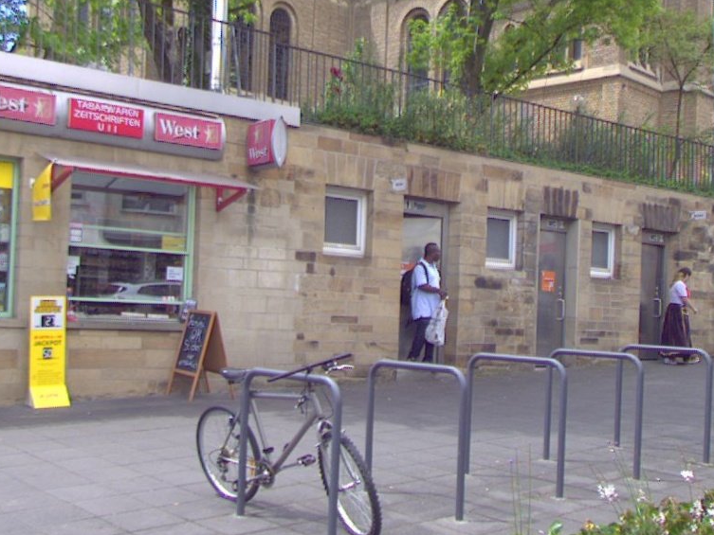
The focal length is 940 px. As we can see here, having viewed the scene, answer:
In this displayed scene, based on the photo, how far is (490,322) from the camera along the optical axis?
550 inches

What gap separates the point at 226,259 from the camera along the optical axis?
11294 millimetres

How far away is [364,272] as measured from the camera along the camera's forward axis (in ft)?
41.1

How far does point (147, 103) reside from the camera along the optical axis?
1055 centimetres

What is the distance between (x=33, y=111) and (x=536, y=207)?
25.7 ft

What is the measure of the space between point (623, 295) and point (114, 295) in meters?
8.44

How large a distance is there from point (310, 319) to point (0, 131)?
4376mm

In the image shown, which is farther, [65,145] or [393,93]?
[393,93]

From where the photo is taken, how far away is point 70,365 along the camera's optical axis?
33.0 feet

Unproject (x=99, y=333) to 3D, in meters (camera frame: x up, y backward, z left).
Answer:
(-0.70, -10.28, 2.84)

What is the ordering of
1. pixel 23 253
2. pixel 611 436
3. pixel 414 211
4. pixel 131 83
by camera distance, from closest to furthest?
pixel 611 436
pixel 23 253
pixel 131 83
pixel 414 211

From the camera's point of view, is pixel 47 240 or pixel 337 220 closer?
pixel 47 240

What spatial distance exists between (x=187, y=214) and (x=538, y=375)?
5.40 metres

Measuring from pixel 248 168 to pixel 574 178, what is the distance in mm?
6017

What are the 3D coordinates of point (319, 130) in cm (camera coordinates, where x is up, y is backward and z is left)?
(169, -1208, 49)

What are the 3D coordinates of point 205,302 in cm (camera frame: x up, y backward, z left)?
(-40, -1107, 180)

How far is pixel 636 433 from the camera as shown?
29.3 ft

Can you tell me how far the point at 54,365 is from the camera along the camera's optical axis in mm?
9782

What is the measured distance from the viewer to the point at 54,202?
9962 mm

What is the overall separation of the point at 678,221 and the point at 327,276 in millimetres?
7632

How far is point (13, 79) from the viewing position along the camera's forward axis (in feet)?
31.7

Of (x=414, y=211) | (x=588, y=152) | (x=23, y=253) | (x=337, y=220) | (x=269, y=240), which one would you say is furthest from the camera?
(x=588, y=152)

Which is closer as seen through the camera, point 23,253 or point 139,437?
point 139,437
